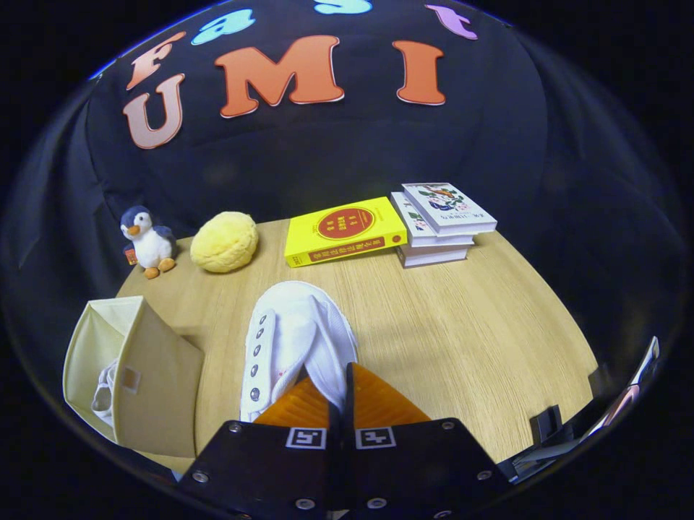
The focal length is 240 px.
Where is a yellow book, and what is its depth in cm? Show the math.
Position in the image: (344, 232)
Edges: (286, 243), (401, 218)
Size in pixels = √((401 − 286)² + (243 − 218)²) = 118 px
Actual size ≈ 25.2 cm
Depth = focal length × actual size ÷ size in pixels = 240 × 25.2 ÷ 118 = 51.3 cm
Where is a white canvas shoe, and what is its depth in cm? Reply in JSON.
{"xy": [294, 339], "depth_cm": 13.3}
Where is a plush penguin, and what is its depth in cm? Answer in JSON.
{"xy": [147, 242], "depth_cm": 48.8}
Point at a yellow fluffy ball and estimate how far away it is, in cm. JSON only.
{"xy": [224, 242], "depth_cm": 45.7}
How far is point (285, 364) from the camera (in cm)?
12.0
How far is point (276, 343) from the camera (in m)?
0.133
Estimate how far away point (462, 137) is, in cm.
53.9
